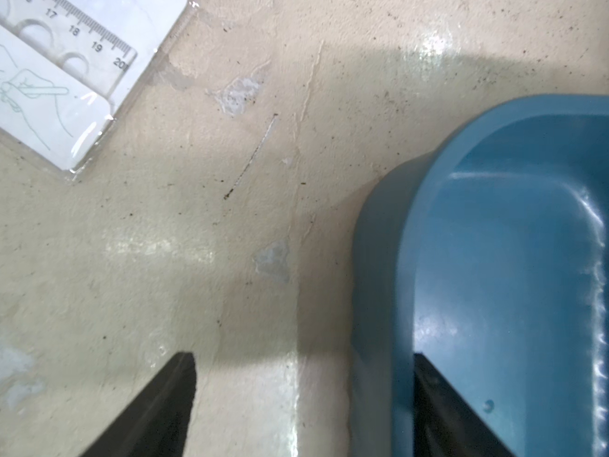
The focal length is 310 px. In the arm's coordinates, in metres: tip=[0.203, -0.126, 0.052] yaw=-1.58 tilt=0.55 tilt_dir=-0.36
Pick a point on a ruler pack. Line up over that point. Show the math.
Ruler pack: at (16, 33)
Where the gripper would land: (288, 322)
Error right in the image ≈ -0.099 m
Error up in the image ≈ 0.104 m
Image right, in the arm's axes = (cos(yaw), sin(yaw)) = (cos(-1.58), sin(-1.58)) = (-0.009, -1.000)
Image up, in the arm's axes = (-sin(yaw), cos(yaw)) = (1.000, -0.009)
Move = error right × image right + error up × image up = -0.099 × (-0.009, -1.000) + 0.104 × (1.000, -0.009) = (0.105, 0.098) m
Target = tip + move = (0.203, -0.126) + (0.105, 0.098) = (0.308, -0.028) m
Distance to move = √(0.105² + 0.098²) = 0.144 m
Lined up before moving (within 0.02 m)? 0.144 ≥ 0.02, so no
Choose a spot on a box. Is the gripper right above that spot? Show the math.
Box: at (594, 258)
Where the gripper would land: (288, 322)
Error right in the image ≈ 0.154 m
Error up in the image ≈ 0.021 m
Image right, in the arm's axes = (cos(yaw), sin(yaw)) = (cos(-1.58), sin(-1.58)) = (-0.009, -1.000)
Image up, in the arm's axes = (-sin(yaw), cos(yaw)) = (1.000, -0.009)
Move = error right × image right + error up × image up = 0.154 × (-0.009, -1.000) + 0.021 × (1.000, -0.009) = (0.020, -0.154) m
Target = tip + move = (0.203, -0.126) + (0.020, -0.154) = (0.223, -0.280) m
Distance to move = √(0.020² + (-0.154)²) = 0.155 m
Lined up (within 0.02 m)? 0.155 ≥ 0.02, so no
